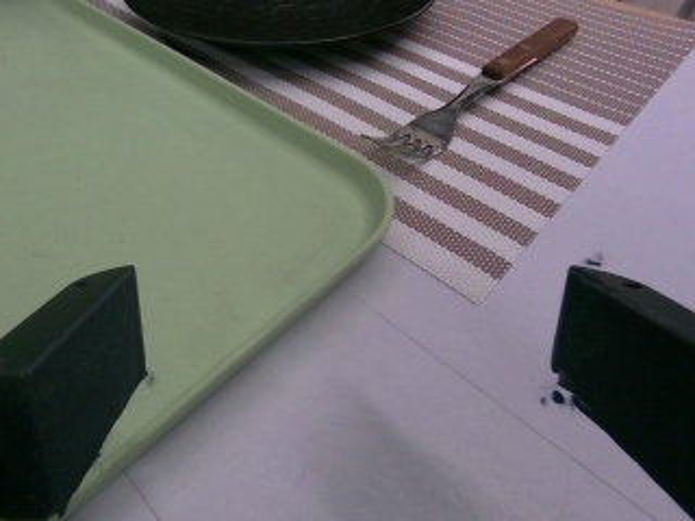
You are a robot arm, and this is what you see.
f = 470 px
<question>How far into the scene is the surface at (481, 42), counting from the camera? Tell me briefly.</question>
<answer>Looks like 30.1 centimetres.</answer>
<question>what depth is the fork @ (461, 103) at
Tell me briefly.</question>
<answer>Around 25.2 centimetres.</answer>
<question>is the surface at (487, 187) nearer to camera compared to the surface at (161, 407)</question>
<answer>no</answer>
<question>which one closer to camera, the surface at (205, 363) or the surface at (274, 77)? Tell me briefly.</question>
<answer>the surface at (205, 363)</answer>
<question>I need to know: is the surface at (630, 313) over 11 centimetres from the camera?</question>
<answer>no</answer>
